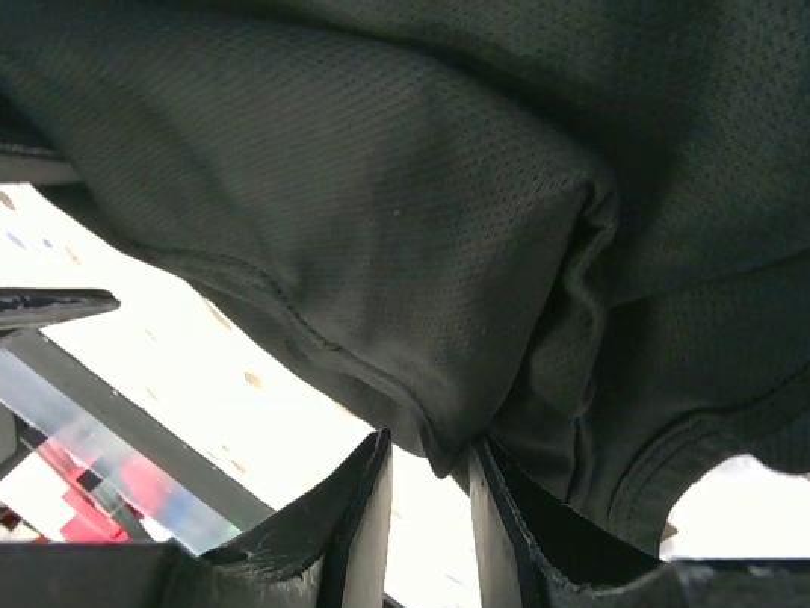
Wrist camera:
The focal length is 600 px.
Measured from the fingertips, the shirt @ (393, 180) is three inches away.
